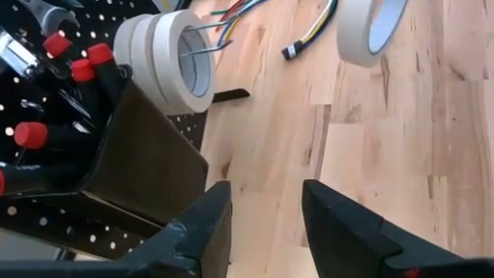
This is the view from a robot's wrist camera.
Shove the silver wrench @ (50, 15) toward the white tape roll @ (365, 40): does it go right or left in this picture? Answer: Right
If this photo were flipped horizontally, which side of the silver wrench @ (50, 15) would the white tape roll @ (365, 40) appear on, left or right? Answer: Left
